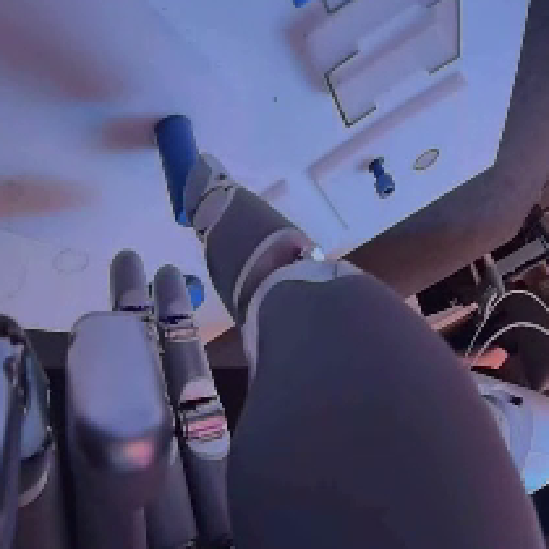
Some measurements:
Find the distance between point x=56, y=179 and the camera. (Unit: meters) Approx. 0.152m.
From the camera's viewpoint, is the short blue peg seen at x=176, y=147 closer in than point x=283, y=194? Yes.
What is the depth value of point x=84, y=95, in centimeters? Approx. 12.8cm.
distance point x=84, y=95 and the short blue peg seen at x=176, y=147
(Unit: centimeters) Approx. 4.4cm.
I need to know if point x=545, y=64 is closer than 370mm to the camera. Yes.
